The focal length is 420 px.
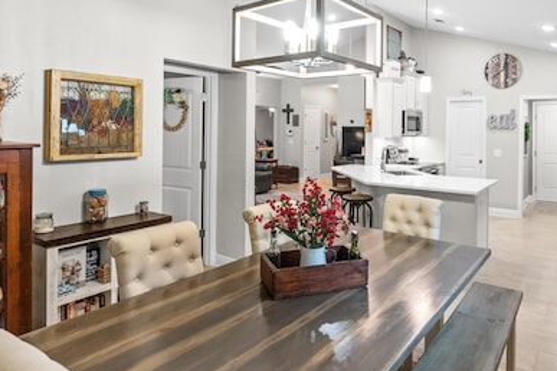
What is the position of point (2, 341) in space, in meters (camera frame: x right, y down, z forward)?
(-0.62, 0.35, 1.09)

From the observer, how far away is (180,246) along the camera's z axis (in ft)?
7.60

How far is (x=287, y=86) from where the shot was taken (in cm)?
1172

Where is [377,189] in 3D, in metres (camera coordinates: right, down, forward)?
(1.12, 0.03, 4.58)

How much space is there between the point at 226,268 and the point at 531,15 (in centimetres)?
428

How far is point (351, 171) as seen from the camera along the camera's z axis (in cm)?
529

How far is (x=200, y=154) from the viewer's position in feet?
15.2

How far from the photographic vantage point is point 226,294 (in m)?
1.88

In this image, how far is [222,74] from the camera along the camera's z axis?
445 centimetres

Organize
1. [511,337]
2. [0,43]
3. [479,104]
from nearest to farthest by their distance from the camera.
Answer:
[511,337] < [0,43] < [479,104]

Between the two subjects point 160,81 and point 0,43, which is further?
point 160,81

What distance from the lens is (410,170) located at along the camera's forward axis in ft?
18.5

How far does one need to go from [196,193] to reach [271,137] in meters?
7.49

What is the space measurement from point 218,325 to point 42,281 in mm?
1895

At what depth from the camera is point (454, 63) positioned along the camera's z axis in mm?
7166

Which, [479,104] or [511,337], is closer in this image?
[511,337]

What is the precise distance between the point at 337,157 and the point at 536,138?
433 centimetres

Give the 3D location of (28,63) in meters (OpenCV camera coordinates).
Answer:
(-1.60, -0.80, 2.94)

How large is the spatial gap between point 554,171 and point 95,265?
27.4 feet

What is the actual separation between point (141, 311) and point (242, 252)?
9.03 feet

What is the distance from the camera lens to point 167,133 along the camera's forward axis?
4807 millimetres

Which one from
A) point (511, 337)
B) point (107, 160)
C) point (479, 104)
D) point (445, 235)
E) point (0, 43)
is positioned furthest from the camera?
point (479, 104)

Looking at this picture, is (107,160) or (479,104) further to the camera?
(479,104)
